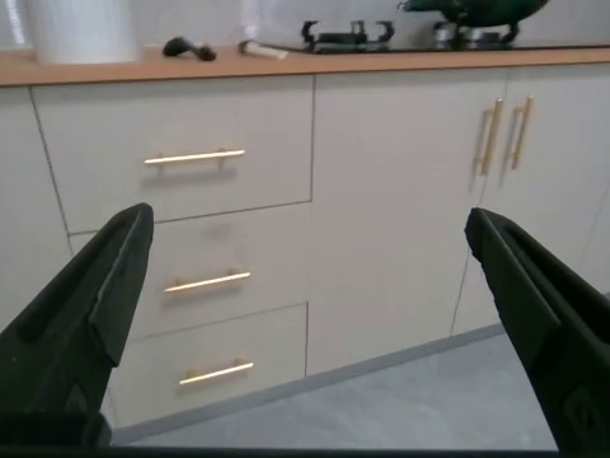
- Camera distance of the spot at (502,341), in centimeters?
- 117.5cm
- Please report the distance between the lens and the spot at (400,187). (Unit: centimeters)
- 77.6cm
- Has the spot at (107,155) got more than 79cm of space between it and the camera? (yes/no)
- no
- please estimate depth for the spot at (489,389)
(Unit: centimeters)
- 101.9cm
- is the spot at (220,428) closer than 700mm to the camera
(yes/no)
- no
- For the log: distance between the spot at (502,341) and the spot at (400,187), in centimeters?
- 66.5cm
